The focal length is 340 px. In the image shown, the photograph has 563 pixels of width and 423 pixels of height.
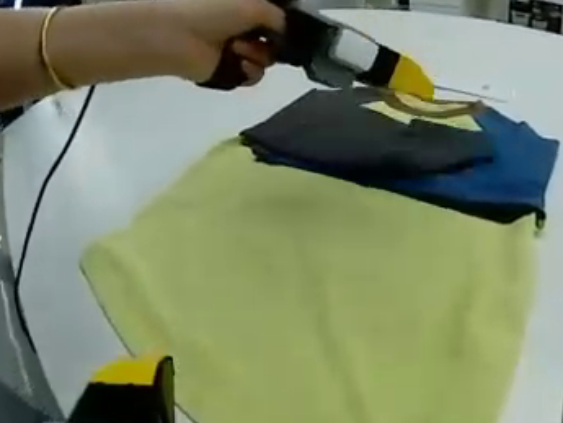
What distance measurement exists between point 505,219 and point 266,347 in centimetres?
19.9

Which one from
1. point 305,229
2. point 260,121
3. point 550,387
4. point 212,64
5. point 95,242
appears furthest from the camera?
point 260,121

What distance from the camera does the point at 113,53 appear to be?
0.182 m

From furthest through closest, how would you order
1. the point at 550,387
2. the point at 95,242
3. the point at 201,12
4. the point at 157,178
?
the point at 157,178 > the point at 95,242 > the point at 201,12 > the point at 550,387

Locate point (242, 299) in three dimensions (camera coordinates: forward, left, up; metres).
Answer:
(0.237, 0.029, -0.061)

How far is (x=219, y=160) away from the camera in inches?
15.33

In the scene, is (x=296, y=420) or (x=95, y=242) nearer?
(x=296, y=420)

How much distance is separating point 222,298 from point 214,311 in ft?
0.039

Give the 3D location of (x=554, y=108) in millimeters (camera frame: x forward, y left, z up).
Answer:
(339, -356, 142)

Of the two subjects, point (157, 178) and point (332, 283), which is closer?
point (332, 283)

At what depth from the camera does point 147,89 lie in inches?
29.86

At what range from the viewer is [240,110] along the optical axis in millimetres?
496

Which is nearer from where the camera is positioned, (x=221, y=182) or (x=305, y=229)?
(x=305, y=229)

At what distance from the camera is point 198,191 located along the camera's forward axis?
35.3 centimetres

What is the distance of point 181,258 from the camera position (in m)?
0.282

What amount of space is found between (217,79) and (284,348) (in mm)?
183

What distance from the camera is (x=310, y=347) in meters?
0.196

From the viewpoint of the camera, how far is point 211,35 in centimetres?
19.8

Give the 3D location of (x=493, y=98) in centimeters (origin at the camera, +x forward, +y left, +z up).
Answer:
(38.3, -28.0, 15.6)

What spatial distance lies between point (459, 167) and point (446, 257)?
10.6cm

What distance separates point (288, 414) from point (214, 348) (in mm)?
67

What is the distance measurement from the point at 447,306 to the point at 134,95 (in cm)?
79.6

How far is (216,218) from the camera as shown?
0.312 meters
